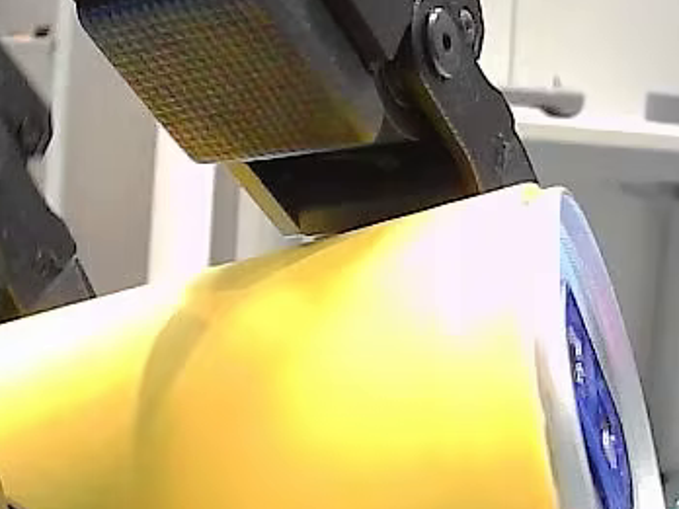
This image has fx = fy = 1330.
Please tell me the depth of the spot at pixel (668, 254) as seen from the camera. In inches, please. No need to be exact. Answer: 97 inches.
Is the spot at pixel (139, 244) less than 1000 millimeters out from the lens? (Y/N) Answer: N.
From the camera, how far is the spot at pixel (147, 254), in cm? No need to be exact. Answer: 268 centimeters.
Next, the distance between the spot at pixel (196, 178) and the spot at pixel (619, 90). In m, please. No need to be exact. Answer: 0.86 meters.
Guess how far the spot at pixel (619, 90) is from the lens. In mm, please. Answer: 2428 millimeters.
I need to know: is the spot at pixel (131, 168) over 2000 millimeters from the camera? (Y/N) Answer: Y.
